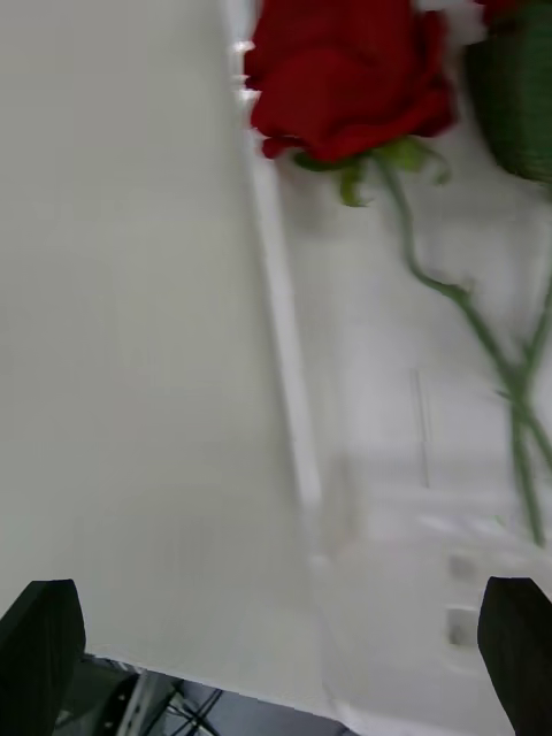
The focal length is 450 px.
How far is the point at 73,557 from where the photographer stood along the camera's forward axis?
41.7 centimetres

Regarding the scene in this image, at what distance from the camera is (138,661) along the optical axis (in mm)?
425

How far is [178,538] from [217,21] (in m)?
0.350

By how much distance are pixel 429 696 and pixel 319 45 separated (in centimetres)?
27.1

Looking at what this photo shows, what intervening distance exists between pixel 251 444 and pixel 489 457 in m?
0.148

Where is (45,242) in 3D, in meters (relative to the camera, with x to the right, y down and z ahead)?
(-0.165, -0.094, 0.330)

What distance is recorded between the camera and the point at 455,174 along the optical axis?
0.707 feet

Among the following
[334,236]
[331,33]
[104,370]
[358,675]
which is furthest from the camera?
[104,370]

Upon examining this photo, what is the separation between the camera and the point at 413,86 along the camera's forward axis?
0.610 feet

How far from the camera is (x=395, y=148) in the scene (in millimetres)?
208

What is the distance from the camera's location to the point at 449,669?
0.197 metres

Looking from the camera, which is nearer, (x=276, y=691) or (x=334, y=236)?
(x=334, y=236)

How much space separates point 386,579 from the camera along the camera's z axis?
0.820ft

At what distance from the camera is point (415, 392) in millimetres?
251

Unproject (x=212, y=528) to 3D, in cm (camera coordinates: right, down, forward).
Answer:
(-4.4, 12.2, 34.5)

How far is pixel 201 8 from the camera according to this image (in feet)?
0.811

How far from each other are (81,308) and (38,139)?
11.8 centimetres

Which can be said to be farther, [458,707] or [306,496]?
[306,496]

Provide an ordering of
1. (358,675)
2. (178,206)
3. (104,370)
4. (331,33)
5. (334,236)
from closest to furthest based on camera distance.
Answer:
1. (331,33)
2. (358,675)
3. (334,236)
4. (178,206)
5. (104,370)

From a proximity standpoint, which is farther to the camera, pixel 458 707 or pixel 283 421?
pixel 283 421

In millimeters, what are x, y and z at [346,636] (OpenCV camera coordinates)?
(38, 131, 221)

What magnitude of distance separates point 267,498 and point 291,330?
0.139 m

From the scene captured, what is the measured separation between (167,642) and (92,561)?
0.324ft
